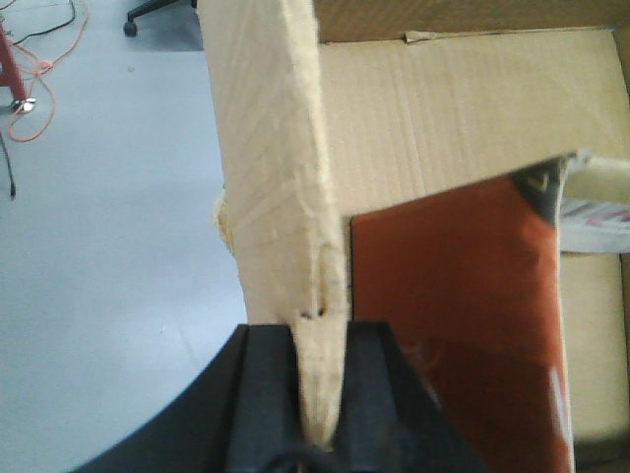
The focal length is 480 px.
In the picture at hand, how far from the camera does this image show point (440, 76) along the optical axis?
0.327 m

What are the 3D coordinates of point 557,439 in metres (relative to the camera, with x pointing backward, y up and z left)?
(-0.152, -0.070, -0.079)

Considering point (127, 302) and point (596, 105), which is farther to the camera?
point (127, 302)

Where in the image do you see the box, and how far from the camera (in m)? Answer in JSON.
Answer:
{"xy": [443, 109], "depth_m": 0.324}

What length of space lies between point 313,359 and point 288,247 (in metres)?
0.029

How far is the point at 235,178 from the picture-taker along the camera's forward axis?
0.172 metres

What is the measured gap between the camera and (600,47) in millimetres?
351

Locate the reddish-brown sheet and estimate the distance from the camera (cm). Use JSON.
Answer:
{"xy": [453, 325], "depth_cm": 19.4}

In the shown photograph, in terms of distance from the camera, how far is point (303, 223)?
103 millimetres

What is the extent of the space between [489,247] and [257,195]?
0.088 meters

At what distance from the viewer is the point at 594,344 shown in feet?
1.030

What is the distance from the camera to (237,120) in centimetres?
15.5

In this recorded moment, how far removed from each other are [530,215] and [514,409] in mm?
66

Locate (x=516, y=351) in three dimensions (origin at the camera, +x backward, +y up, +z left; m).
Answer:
(-0.162, -0.045, -0.070)

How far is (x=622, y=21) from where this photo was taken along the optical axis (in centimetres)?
33.6

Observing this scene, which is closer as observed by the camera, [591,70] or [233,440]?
[233,440]

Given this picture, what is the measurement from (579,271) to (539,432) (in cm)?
19.0

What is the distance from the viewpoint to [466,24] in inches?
12.74

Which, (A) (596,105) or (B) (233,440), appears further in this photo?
(A) (596,105)
